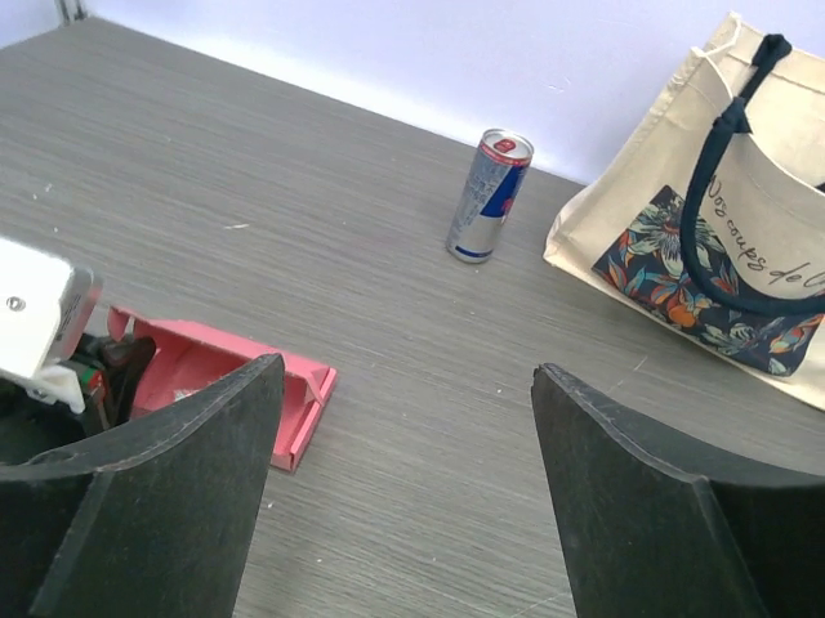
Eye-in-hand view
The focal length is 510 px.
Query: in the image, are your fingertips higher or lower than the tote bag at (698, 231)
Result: The fingertips are lower in the image.
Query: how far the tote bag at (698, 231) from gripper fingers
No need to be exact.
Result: Something like 391 mm.
